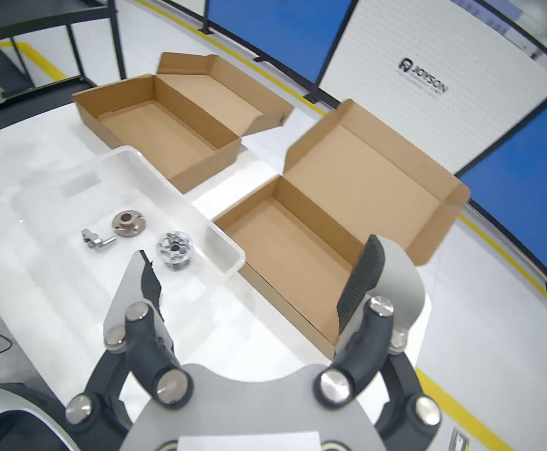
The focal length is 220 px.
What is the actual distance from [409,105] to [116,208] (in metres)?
1.933

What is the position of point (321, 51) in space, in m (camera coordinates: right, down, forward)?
(0.384, -1.394, 1.696)

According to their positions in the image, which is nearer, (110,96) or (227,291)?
(227,291)

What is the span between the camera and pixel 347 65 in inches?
62.82

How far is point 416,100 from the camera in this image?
4.985 feet

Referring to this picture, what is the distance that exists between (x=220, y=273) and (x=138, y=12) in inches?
119.58

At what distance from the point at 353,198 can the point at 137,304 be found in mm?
457

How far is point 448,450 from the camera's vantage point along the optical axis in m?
0.860

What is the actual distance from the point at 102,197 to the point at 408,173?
63.5cm

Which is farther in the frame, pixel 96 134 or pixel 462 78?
pixel 462 78

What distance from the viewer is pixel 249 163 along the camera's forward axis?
0.543 metres

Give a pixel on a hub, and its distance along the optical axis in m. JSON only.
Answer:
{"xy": [129, 222], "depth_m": 0.363}

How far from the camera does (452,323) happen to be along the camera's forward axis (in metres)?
1.179

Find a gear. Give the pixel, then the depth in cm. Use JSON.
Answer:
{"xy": [175, 250], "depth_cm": 35.2}

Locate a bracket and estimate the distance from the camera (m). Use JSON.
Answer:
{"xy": [98, 241], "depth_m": 0.335}

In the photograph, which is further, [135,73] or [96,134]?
[135,73]

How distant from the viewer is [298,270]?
435mm

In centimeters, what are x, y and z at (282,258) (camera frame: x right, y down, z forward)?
(1.5, 7.0, 43.7)

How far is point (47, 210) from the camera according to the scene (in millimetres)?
316

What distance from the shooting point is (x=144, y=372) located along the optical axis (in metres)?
0.061
